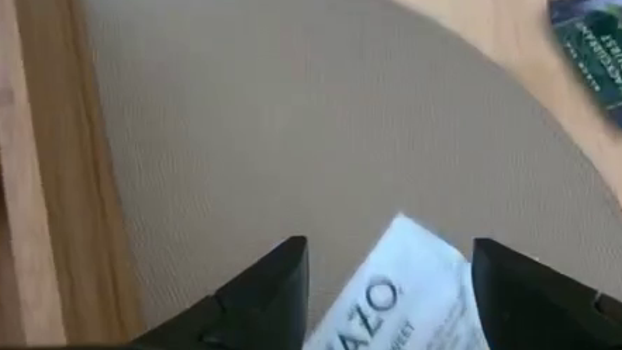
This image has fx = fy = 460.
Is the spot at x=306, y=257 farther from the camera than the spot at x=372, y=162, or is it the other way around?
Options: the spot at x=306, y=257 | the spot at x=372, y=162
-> the spot at x=372, y=162
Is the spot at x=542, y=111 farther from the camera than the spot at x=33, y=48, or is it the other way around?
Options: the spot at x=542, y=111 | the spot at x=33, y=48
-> the spot at x=542, y=111
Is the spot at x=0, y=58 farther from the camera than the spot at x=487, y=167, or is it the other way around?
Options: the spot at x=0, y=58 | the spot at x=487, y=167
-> the spot at x=487, y=167
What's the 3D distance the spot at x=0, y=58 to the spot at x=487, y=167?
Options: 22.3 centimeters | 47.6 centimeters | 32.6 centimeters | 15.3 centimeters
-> 15.3 centimeters
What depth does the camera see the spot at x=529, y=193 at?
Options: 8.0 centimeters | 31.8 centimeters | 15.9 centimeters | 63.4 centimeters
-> 15.9 centimeters
